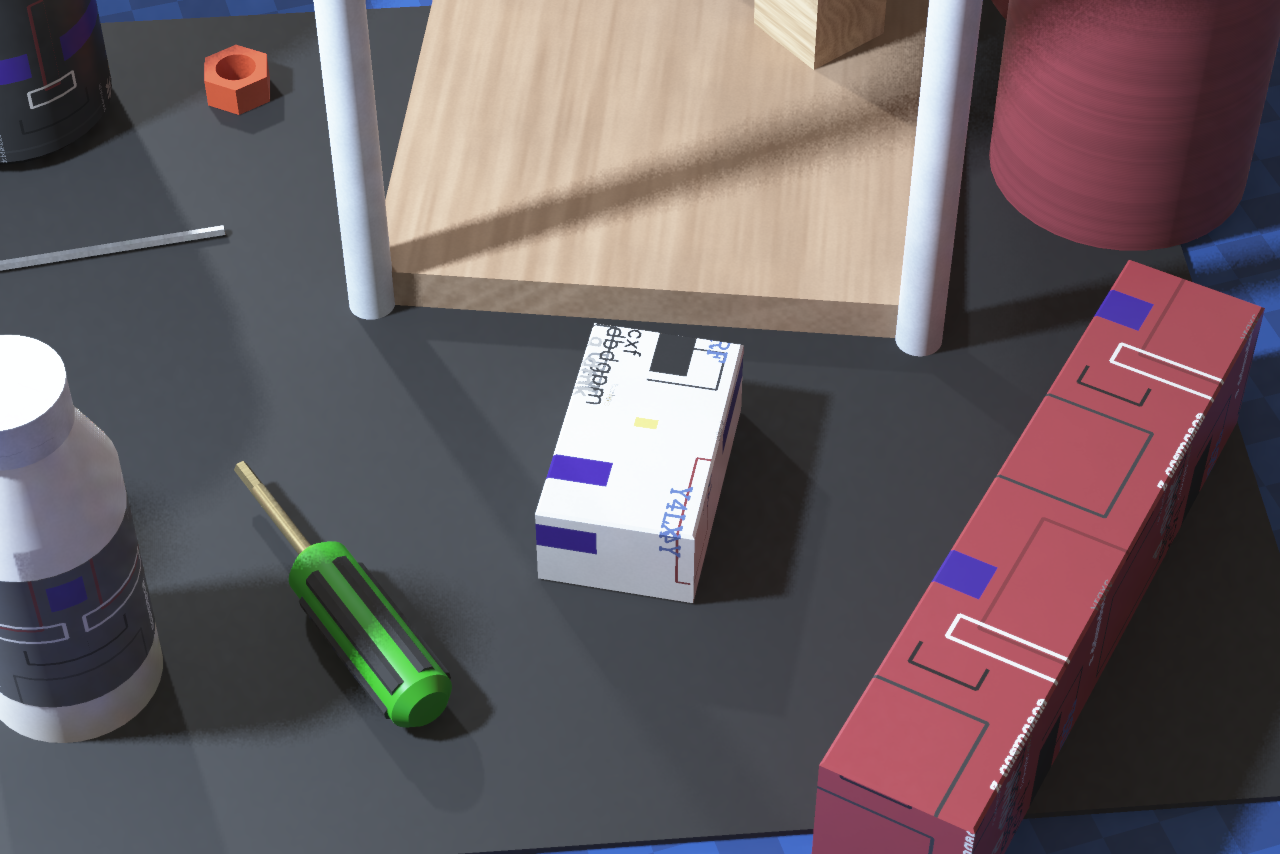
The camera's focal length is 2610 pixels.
Operator: I'd like to know which is nearer the camera: the nut seen at (237, 79) or the box seen at (640, 463). Answer in a sentence.
Robot: Comparing the nut seen at (237, 79) and the box seen at (640, 463), the smaller distance from the camera belongs to the box.
Operator: Of the spot at pixel (971, 693) and the spot at pixel (691, 268), which lies nearer to the camera? Answer in a sentence.
Robot: Of the spot at pixel (971, 693) and the spot at pixel (691, 268), the one in front from the camera's view is the spot at pixel (971, 693).
Operator: How far is the screwdriver seen at (361, 622) from where the picture was taken in cm? Answer in a sentence.
Robot: Seen from the camera, the screwdriver seen at (361, 622) lies at a depth of 65.5cm.
Operator: If I'm looking through this camera, how far away is the spot at pixel (82, 407) in cm? Answer in a sentence.
Robot: Relative to the camera, the spot at pixel (82, 407) sits at a depth of 72.9cm.
Operator: What's the distance from my viewpoint to the spot at pixel (327, 283) in cm? Answer in a sentence.
Robot: The image puts the spot at pixel (327, 283) at a depth of 76.3cm.
Operator: Report the depth value at the spot at pixel (653, 151). Report lengths in cm. Answer in a sentence.
Robot: The camera is separated from the spot at pixel (653, 151) by 78.2cm.
